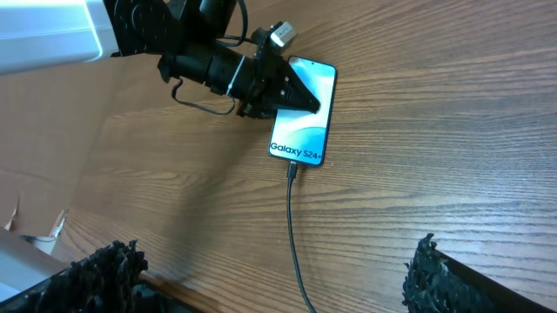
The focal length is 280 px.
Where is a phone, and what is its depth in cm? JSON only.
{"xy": [300, 127], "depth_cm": 39.4}
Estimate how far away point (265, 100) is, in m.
0.356
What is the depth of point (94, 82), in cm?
86.4
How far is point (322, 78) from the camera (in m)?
0.409
